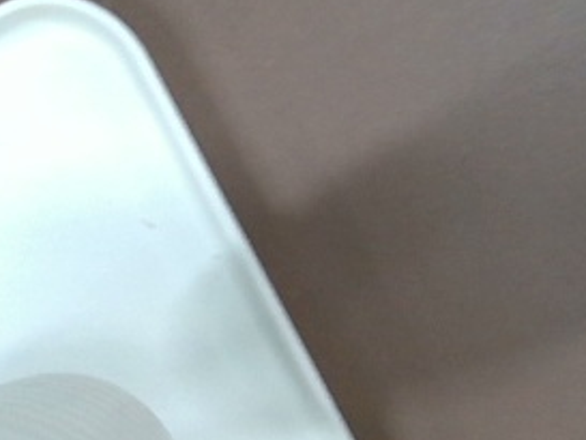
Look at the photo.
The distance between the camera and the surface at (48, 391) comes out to 21 centimeters.
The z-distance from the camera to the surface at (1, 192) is 25 centimeters.
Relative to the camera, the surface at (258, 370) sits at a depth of 25 centimeters.
